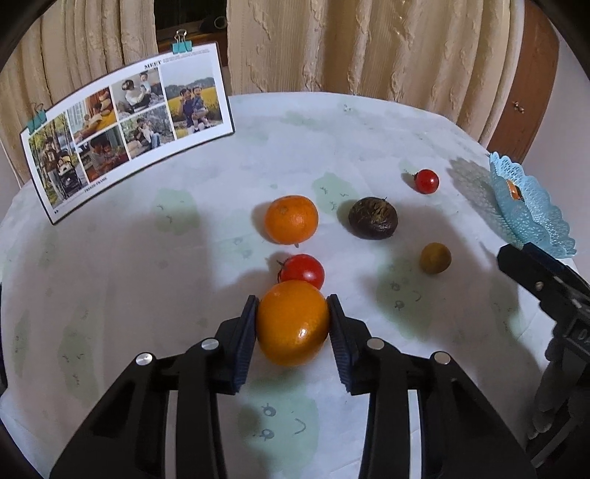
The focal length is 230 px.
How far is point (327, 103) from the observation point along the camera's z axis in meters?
0.357

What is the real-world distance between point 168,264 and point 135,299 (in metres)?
0.038

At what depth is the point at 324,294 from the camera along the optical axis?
0.148 meters

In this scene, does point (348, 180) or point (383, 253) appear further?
point (348, 180)

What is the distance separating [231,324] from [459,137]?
1.927ft

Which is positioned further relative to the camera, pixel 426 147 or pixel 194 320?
pixel 426 147

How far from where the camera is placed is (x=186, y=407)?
1.77 inches

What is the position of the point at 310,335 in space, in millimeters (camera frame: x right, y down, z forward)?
(8, 41, 94)

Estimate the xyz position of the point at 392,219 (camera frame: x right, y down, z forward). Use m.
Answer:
(0.080, -0.019, 0.170)

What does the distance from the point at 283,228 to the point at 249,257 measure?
0.113 ft

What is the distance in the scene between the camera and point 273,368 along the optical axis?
0.381 ft

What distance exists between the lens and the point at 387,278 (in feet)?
0.518

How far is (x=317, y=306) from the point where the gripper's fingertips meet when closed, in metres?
0.031

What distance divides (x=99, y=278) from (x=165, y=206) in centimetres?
9.4

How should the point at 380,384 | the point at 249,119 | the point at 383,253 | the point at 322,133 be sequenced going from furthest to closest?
1. the point at 249,119
2. the point at 322,133
3. the point at 383,253
4. the point at 380,384

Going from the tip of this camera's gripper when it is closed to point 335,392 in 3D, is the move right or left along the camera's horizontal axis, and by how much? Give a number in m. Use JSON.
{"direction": "right", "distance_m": 0.024}

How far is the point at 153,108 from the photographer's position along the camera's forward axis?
0.201 meters

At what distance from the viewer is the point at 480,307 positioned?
140 mm

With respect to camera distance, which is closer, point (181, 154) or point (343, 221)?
point (343, 221)

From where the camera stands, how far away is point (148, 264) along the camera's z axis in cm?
15.2

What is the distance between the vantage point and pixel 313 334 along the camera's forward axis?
95mm

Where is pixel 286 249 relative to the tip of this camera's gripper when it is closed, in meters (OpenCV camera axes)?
(-0.004, -0.030, 0.038)

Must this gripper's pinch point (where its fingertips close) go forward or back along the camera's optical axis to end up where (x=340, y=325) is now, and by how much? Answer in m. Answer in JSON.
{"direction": "back", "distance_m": 0.041}

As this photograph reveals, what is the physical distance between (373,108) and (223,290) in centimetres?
43.6

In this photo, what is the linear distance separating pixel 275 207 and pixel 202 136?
0.626ft

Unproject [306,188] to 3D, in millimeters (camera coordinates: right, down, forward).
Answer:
(14, -53, 213)

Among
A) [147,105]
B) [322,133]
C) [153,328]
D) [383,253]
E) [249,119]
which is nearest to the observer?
[153,328]
